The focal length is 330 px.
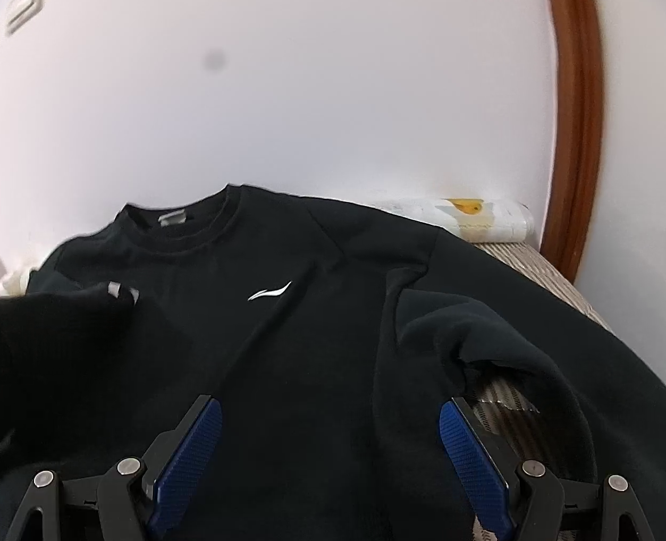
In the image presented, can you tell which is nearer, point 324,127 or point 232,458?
point 232,458

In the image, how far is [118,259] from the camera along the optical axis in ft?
1.134

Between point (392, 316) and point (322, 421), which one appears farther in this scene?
point (392, 316)

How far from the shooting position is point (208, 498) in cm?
14.1

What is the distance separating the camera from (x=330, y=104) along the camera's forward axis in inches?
14.27

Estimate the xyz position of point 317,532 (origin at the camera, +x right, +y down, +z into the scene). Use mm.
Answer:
(-8, 135, 129)

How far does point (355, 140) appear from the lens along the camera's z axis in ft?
1.271

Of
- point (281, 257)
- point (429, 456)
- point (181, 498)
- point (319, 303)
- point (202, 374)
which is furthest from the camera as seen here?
point (281, 257)

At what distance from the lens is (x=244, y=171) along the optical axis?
1.271 ft

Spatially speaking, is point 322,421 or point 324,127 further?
point 324,127

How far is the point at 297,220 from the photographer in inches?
14.97

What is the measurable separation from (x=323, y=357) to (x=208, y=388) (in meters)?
0.093

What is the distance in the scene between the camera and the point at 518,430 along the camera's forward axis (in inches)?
7.33

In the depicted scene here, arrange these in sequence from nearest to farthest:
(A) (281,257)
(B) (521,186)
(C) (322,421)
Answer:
(C) (322,421) → (A) (281,257) → (B) (521,186)

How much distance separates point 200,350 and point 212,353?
0.043 feet

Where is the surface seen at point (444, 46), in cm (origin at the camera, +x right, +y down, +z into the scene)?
(14.4, -29.8, 33.3)

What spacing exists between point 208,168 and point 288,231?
136 mm

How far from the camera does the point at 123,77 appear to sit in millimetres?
295

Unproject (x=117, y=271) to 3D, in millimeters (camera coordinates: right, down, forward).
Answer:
(-270, -7, 345)

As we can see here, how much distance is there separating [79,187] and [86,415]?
13.06 inches

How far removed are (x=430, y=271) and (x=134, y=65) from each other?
0.434 meters

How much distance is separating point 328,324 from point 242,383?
0.299ft

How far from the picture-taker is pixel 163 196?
0.383 meters
